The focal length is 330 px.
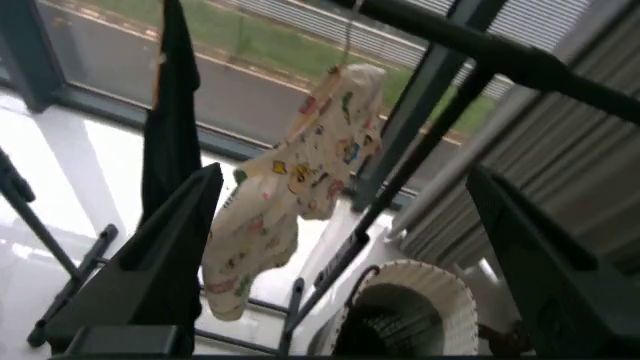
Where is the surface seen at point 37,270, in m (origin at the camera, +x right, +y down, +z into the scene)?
(-0.891, 0.293, 1.005)

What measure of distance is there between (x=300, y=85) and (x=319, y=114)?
2.899 ft

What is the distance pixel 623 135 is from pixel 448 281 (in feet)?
2.024

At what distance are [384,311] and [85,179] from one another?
1.194 meters

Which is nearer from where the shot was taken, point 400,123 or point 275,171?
point 275,171

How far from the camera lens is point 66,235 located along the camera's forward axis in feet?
3.548

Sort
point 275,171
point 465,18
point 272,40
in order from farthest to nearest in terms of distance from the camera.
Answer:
point 272,40 > point 465,18 > point 275,171

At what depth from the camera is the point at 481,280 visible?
4.703 ft

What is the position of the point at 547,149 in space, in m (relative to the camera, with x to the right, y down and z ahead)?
(0.655, -0.082, 0.922)

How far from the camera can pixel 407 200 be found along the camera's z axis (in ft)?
4.930

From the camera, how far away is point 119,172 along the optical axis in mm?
1241

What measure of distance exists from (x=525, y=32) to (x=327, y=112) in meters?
0.825

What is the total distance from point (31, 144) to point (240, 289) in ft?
4.258

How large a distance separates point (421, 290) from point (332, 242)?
0.436m

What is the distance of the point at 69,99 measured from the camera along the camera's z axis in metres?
1.377

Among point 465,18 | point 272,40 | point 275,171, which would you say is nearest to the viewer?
point 275,171

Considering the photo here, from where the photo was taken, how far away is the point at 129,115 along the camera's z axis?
1350 millimetres

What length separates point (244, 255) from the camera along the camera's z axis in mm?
428

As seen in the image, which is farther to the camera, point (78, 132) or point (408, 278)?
point (78, 132)

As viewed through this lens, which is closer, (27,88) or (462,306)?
(462,306)

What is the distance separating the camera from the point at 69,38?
125.3 cm

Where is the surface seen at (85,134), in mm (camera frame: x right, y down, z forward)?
(-971, -181, 1328)

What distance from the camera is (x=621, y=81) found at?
0.764 meters
